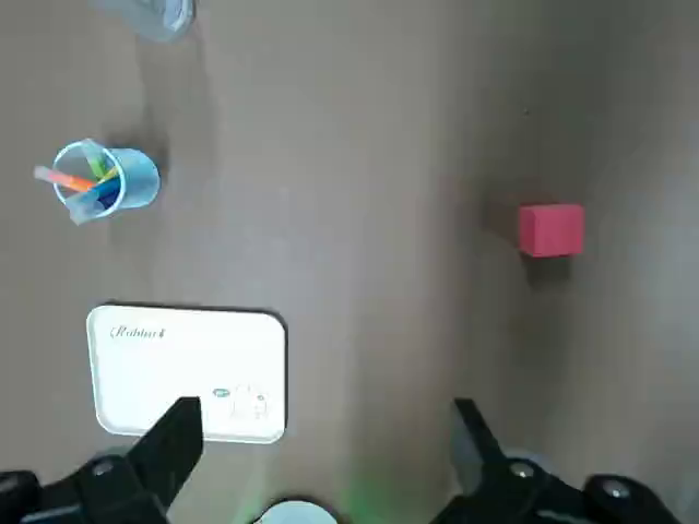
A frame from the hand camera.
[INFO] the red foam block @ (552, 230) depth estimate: 0.538 m
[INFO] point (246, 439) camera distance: 0.689 m
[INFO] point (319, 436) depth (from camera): 0.684 m
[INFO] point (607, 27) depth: 0.537 m
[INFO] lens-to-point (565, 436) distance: 0.669 m
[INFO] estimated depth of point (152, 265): 0.629 m
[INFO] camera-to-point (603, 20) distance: 0.535 m
